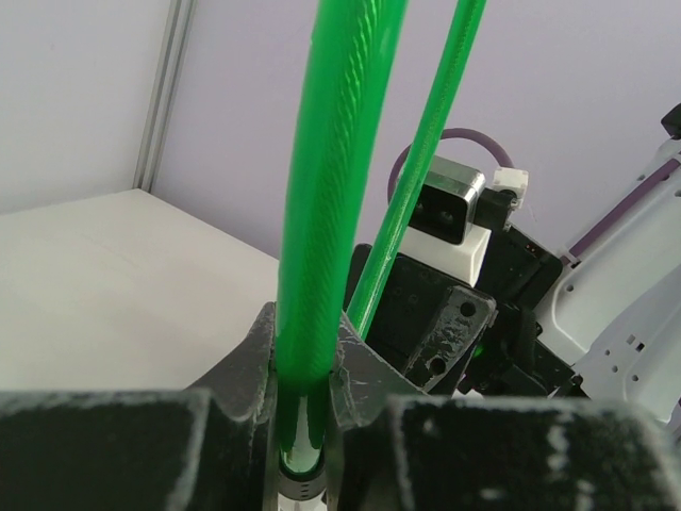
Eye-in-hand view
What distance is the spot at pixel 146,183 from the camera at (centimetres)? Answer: 86.4 cm, roughly.
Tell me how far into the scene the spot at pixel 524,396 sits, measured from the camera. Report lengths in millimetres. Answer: Looks like 331 mm.
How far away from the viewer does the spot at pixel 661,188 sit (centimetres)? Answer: Its depth is about 32.6 cm.
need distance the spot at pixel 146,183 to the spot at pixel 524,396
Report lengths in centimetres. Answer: About 77.3 cm, straight-line.
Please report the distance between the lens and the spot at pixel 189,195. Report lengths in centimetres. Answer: Around 86.3 cm.
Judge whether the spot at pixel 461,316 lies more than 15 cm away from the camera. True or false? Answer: True
